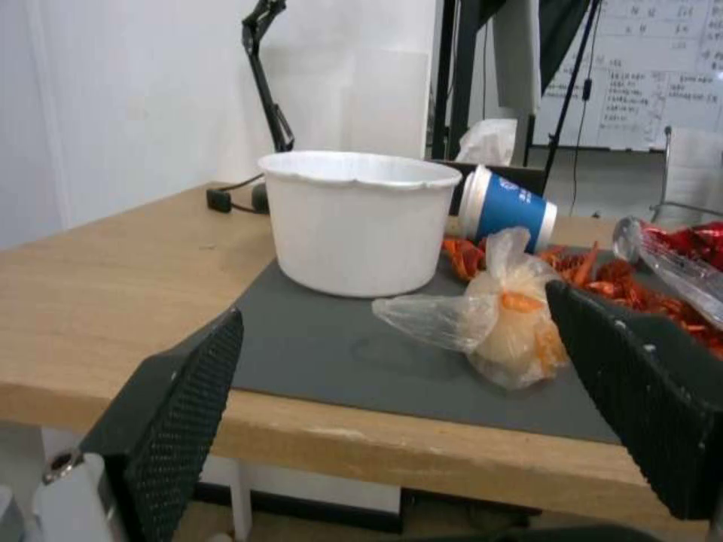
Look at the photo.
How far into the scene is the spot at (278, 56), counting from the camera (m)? 0.802 meters
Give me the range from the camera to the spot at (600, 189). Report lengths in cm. 257.7 centimeters
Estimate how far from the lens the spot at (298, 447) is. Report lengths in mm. 224 millimeters
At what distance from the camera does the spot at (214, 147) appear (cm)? 87.0 centimeters
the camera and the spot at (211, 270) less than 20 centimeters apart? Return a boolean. False
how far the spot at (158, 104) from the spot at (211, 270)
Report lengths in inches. 23.9 inches
